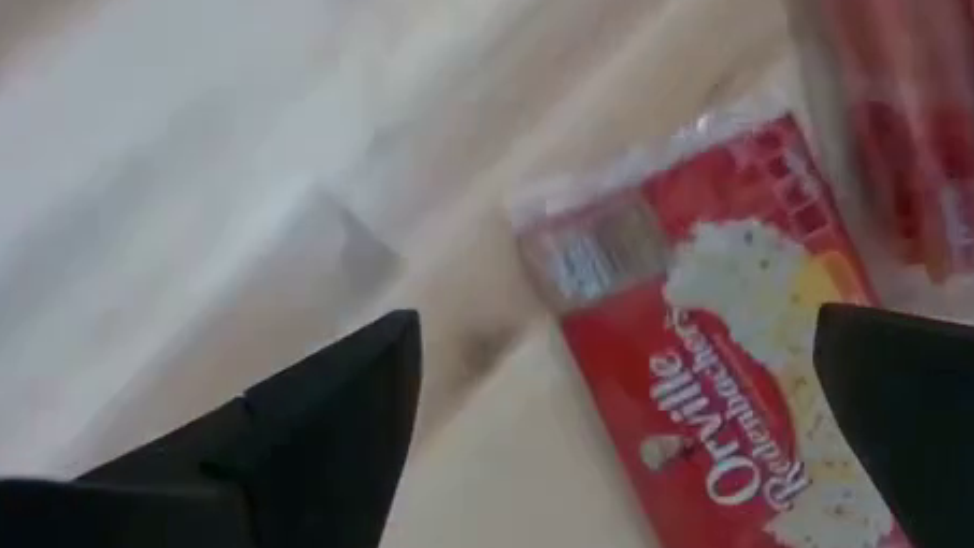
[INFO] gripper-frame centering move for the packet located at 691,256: 0.035 metres to the right / 0.034 metres down.
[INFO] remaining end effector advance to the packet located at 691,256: 0.115 metres.
